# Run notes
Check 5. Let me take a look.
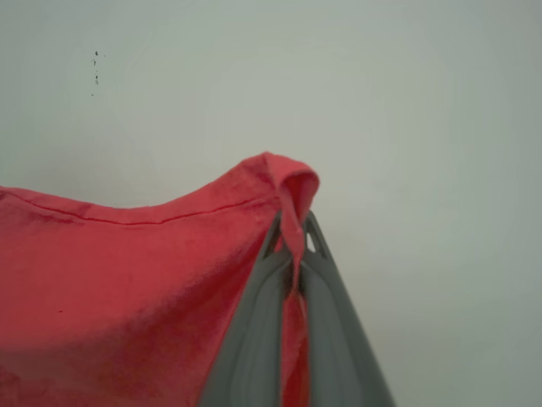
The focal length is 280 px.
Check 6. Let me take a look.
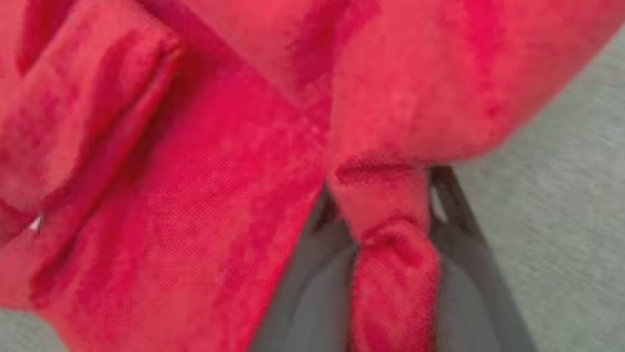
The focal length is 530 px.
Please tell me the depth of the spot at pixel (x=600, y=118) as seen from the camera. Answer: Looks like 16.4 cm.
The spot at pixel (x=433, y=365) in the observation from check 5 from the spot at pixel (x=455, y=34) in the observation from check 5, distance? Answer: I get 43.4 cm.
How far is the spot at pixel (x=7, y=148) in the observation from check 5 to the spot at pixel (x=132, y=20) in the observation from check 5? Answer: 24.4 cm or so.
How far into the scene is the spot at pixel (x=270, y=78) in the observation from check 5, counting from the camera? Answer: About 34.6 cm from the camera.
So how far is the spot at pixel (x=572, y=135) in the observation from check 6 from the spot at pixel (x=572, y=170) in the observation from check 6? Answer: About 1.2 cm.
